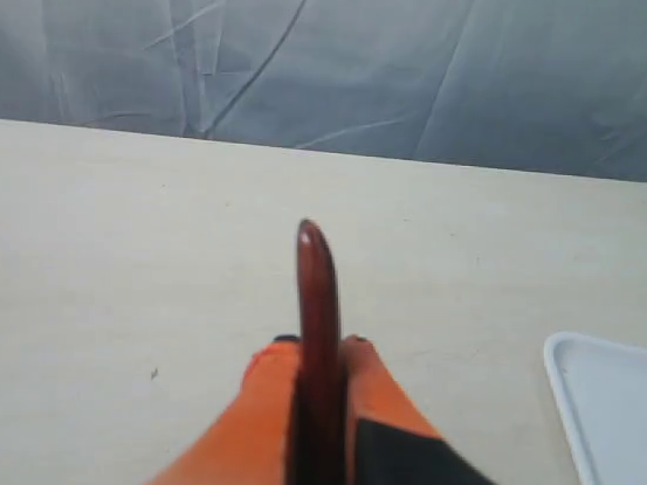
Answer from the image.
Between the handle at 316,319 and the surface at 208,41, the one more in the foreground is the handle at 316,319.
The surface at 14,347 is at a depth of 28.6 centimetres.
Between the surface at 104,323 and the surface at 445,112, the object deeper in the scene is the surface at 445,112.
The z-distance from the camera to the tray at 631,425 is 35.1 centimetres.
The surface at 321,25 is at a depth of 55.2 centimetres.
